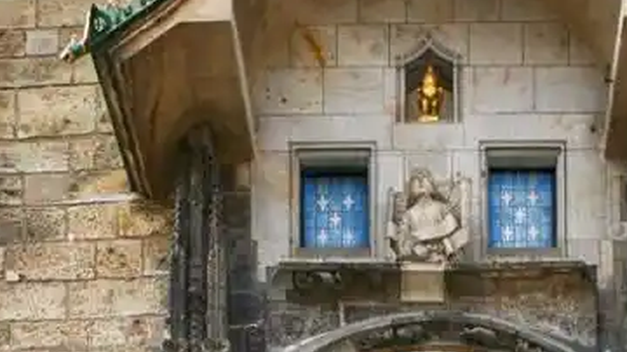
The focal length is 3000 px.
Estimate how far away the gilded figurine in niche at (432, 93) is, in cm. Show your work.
Edge pixels: (430, 63), (430, 122)
Actual size ≈ 25.8 cm
Size in the image = 122 − 63 = 59 px
Distance = focal length × actual size / size in the image = 3000 × 25.8 / 59 = 1311.9 cm
